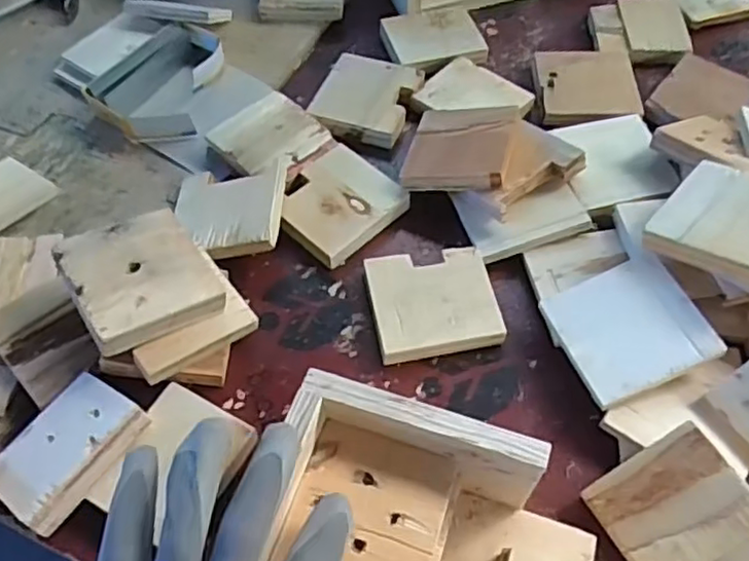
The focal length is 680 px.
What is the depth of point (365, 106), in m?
0.626
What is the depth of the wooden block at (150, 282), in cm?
47.1
